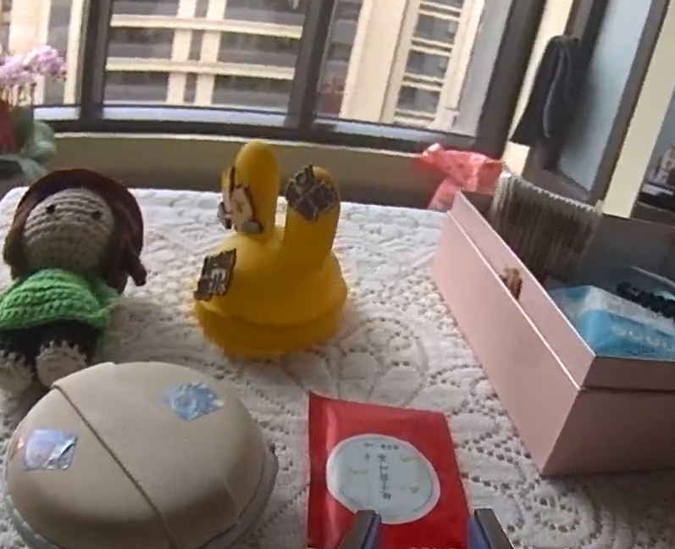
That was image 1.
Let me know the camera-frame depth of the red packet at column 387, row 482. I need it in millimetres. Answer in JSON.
{"estimate_mm": 256}
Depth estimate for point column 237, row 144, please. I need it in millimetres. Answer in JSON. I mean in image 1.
{"estimate_mm": 1931}
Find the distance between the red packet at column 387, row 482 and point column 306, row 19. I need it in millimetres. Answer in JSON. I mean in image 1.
{"estimate_mm": 1851}
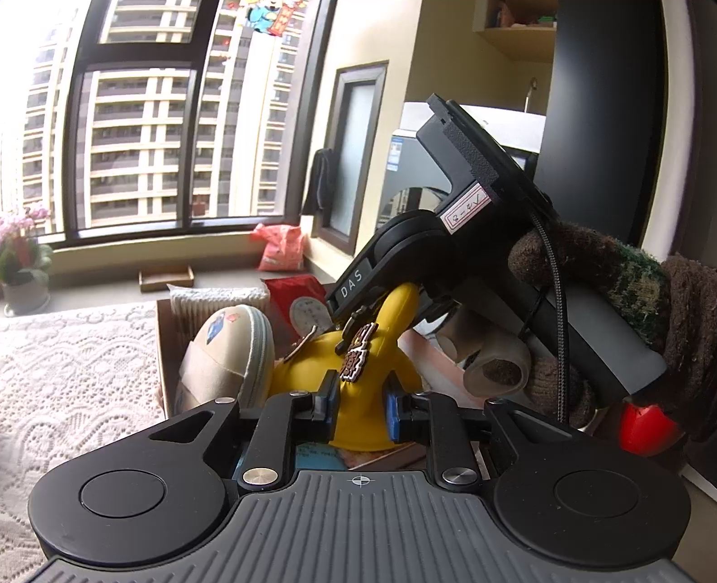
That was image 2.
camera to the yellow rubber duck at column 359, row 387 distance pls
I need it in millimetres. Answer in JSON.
{"estimate_mm": 124}
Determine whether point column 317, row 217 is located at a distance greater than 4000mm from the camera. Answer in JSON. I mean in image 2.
{"estimate": false}
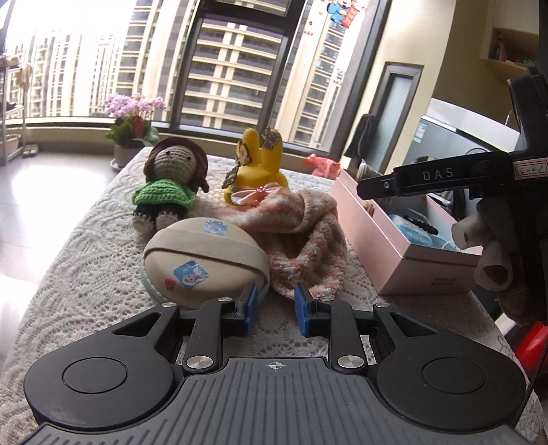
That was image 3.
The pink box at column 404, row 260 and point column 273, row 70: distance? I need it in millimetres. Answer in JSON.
{"estimate_mm": 1851}
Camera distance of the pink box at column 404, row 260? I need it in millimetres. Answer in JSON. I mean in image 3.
{"estimate_mm": 229}
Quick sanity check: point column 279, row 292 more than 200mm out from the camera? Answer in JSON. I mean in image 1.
{"estimate": true}
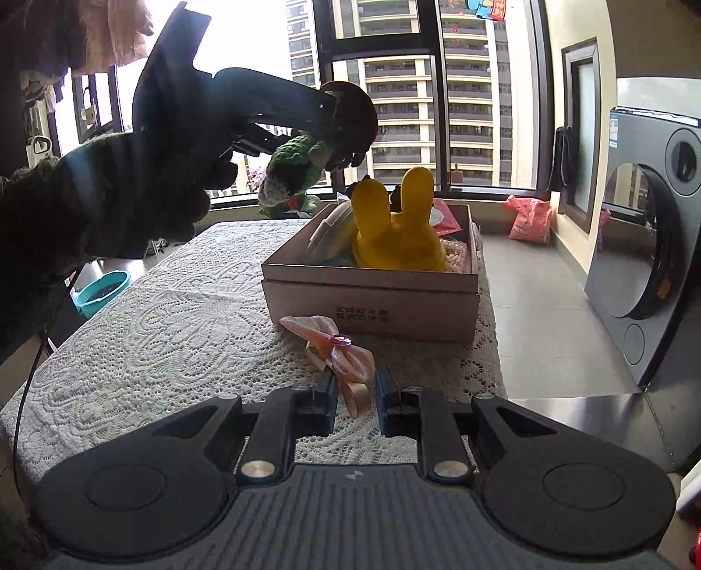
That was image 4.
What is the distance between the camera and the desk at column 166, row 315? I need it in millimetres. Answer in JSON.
{"estimate_mm": 369}
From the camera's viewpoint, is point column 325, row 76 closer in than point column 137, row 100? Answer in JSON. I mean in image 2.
{"estimate": false}
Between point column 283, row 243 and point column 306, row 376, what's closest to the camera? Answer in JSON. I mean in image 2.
{"estimate": "point column 306, row 376"}
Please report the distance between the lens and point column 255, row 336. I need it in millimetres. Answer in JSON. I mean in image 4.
{"estimate_mm": 315}
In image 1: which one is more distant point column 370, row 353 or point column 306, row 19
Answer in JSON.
{"estimate": "point column 306, row 19"}
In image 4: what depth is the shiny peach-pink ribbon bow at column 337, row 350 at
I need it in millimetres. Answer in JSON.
{"estimate_mm": 146}
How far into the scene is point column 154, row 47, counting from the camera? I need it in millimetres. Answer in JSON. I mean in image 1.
{"estimate_mm": 1834}
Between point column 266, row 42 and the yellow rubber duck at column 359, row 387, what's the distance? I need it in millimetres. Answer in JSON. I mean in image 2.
{"estimate_mm": 2044}
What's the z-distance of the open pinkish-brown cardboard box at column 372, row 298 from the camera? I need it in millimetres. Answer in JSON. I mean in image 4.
{"estimate_mm": 276}
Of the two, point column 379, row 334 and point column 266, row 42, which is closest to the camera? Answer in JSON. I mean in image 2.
{"estimate": "point column 379, row 334"}
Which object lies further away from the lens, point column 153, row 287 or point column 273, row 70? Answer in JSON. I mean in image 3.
{"estimate": "point column 273, row 70"}
